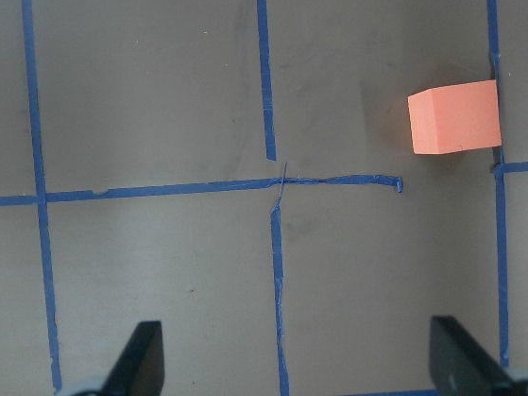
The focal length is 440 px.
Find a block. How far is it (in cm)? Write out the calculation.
Pixel: (452, 117)
Endpoints: (411, 124), (498, 112)
Apparent size = sqrt((498 - 411)**2 + (124 - 112)**2) = 88 px
Real size ~ 7.9 cm
Distance = focal length * real size / apparent size = 440 * 7.9 / 88 = 39.5 cm
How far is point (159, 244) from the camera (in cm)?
46.3
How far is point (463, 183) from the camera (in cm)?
45.8
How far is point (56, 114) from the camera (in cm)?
45.6
